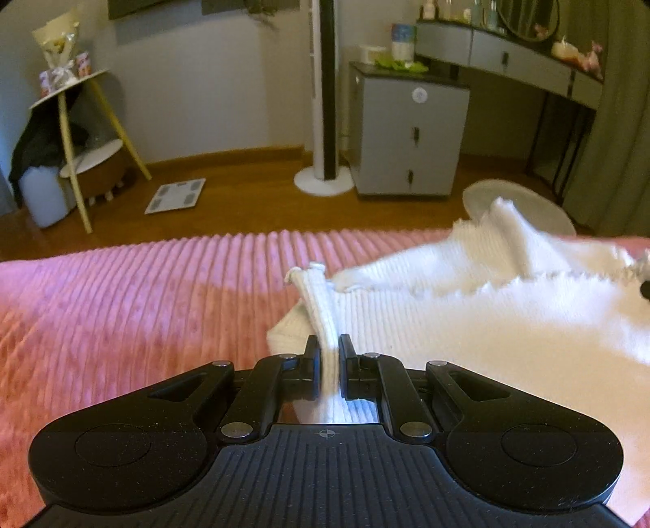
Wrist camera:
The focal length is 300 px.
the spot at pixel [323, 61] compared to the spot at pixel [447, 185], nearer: The spot at pixel [323, 61].
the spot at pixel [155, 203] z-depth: 126.7 cm.
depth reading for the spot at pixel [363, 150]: 106.4 cm.
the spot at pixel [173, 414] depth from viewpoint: 6.1 cm.
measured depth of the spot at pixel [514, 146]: 143.1 cm.
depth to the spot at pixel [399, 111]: 95.1 cm.
